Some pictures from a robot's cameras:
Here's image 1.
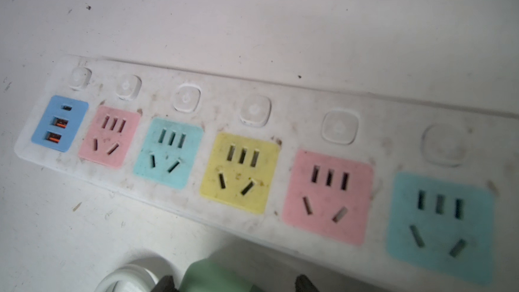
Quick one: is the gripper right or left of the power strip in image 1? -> left
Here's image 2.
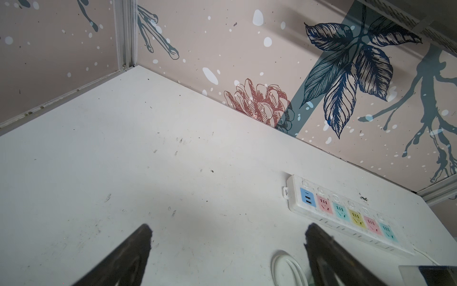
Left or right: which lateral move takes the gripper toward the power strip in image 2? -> right
